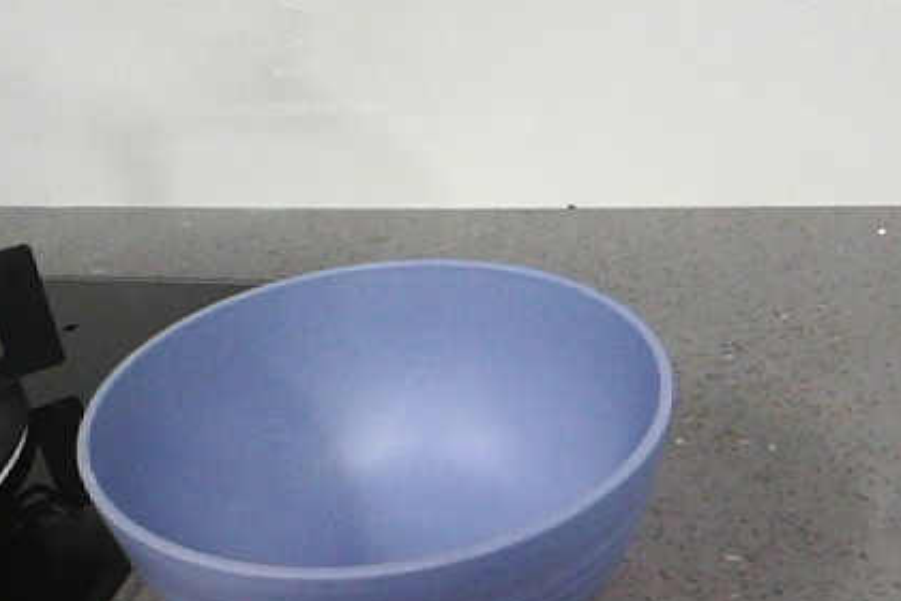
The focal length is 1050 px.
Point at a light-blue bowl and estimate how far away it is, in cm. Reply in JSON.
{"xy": [359, 468], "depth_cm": 32.9}
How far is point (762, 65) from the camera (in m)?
0.49
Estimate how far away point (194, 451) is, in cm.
29.3
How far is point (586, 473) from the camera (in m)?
0.31
